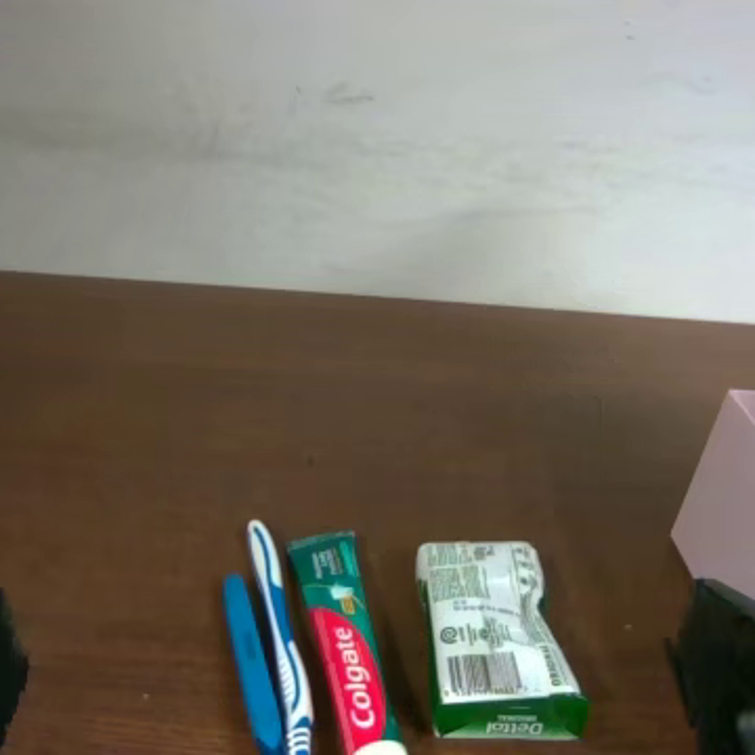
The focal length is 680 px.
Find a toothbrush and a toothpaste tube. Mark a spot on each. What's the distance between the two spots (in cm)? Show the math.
Toothbrush: at (294, 684), depth: about 26.3 cm
Toothpaste tube: at (321, 554), depth: about 32.8 cm
Difference across the image: about 3.5 cm
Depth difference = 32.8 - 26.3 = 6.5 cm
Total distance = sqrt(difference across the image^2 + depth difference^2) = sqrt(3.5^2 + 6.5^2) = 7.4 cm
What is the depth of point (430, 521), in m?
0.368
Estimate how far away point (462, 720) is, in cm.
24.7
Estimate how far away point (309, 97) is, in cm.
55.4
